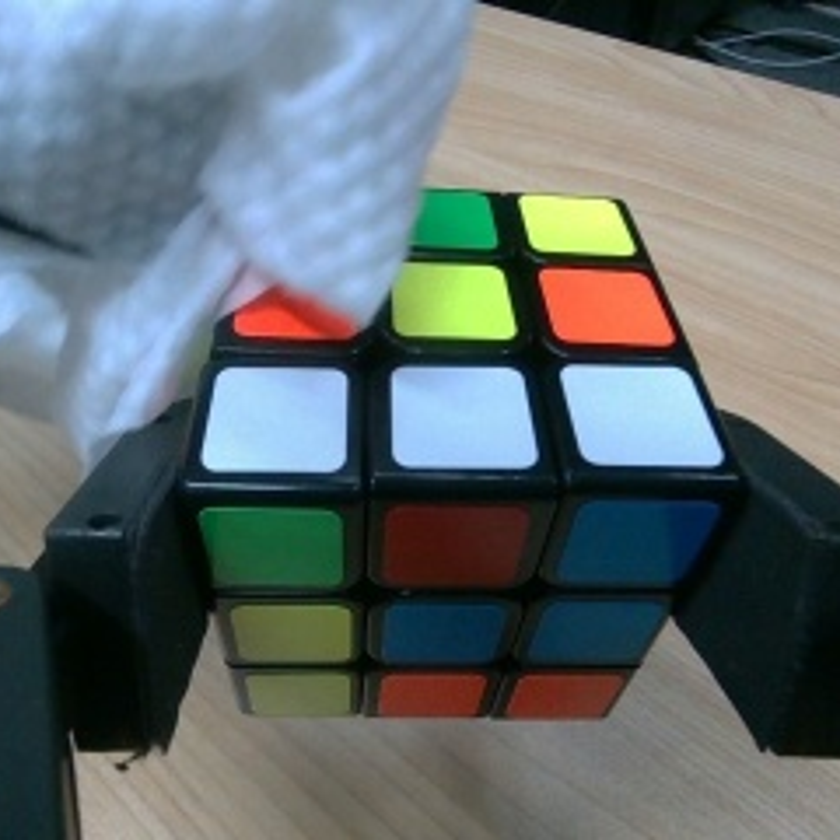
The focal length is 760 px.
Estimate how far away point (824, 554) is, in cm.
6.7
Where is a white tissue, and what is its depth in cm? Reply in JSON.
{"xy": [197, 134], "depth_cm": 7.3}
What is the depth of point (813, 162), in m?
0.330
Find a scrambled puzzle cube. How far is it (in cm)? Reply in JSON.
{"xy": [460, 484], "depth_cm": 7.3}
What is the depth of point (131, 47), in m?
0.063
